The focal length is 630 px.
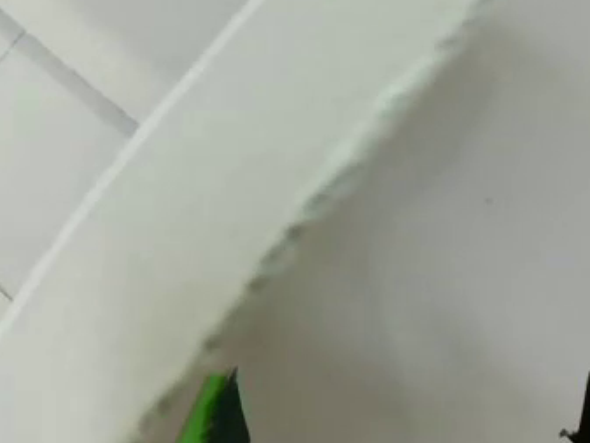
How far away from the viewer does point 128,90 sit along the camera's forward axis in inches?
10.89

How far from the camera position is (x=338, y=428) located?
254mm

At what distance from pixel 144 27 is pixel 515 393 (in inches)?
9.33

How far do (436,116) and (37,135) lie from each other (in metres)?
0.184

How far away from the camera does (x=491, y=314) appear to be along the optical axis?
258mm

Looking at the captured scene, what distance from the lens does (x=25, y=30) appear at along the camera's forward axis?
283 mm

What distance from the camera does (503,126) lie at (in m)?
0.269

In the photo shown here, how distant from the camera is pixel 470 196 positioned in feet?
0.871

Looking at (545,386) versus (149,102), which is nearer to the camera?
(545,386)

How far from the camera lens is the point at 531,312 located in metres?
0.257

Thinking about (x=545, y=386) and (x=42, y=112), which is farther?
(x=42, y=112)

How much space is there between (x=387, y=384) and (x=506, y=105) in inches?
5.34

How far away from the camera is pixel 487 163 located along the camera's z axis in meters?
0.267

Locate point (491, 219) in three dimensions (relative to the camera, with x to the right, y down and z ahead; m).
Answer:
(0.085, -0.001, 0.264)

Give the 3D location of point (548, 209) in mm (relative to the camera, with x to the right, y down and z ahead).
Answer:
(113, -5, 263)

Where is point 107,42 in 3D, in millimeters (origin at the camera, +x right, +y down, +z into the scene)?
(-90, -83, 280)

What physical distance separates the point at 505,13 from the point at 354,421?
20.1 centimetres

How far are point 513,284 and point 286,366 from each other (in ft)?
0.343

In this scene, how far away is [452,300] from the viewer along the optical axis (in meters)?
0.259

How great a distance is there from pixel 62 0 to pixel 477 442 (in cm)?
28.4
